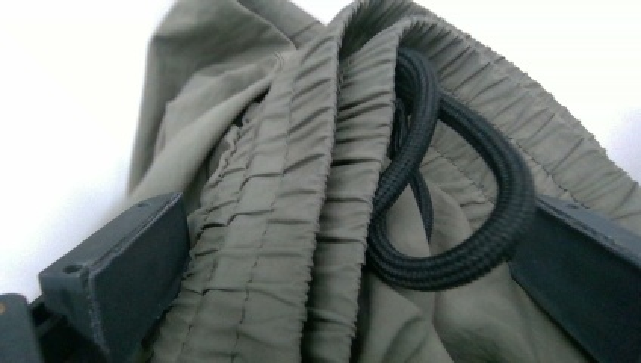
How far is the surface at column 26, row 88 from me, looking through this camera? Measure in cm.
22.0 centimeters or so.
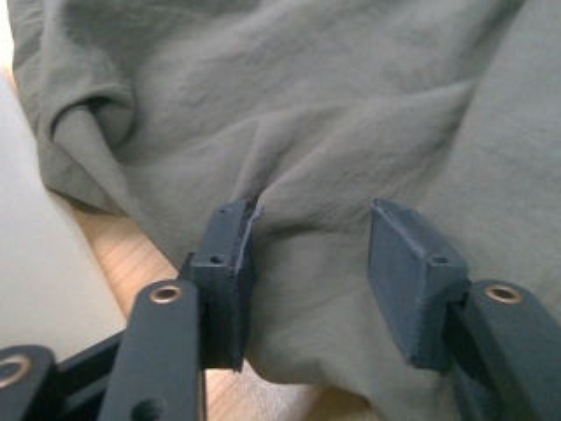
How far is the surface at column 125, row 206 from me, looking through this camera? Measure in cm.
12.3 centimeters or so.
